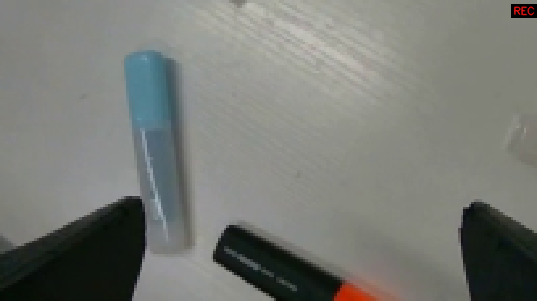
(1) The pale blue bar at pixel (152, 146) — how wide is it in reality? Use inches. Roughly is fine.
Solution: About 1 inch.
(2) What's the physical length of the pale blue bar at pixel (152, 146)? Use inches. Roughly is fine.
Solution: About 5 inches.
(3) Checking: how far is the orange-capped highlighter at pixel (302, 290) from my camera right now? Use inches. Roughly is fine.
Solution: About 12 inches.
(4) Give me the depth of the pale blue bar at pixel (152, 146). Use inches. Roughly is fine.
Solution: About 12 inches.
